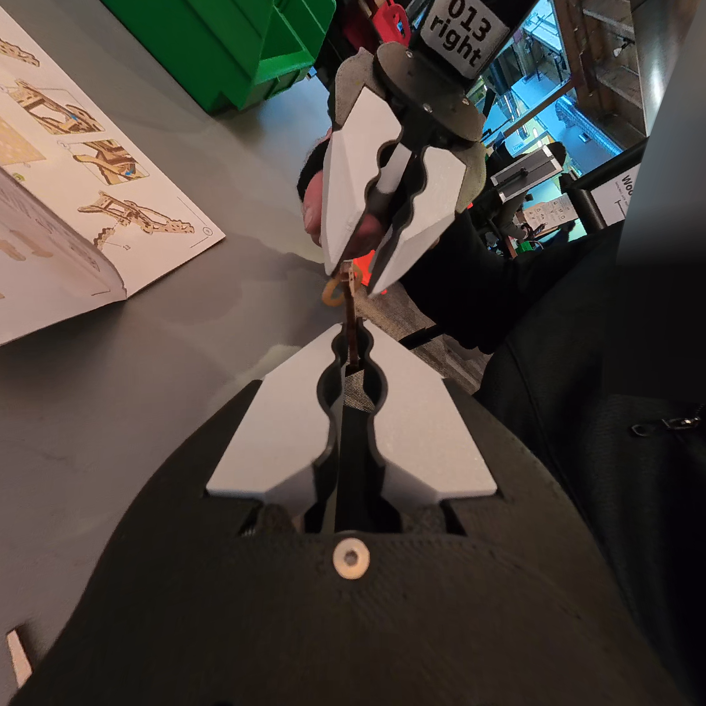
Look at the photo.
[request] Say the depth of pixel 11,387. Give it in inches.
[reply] 4.4 in.
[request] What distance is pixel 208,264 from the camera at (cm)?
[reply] 19.7 cm.
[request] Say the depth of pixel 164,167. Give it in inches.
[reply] 7.8 in.
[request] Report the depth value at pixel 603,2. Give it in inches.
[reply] 153.4 in.
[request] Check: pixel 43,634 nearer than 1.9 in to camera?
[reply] No.
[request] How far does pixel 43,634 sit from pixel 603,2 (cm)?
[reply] 693.4 cm.
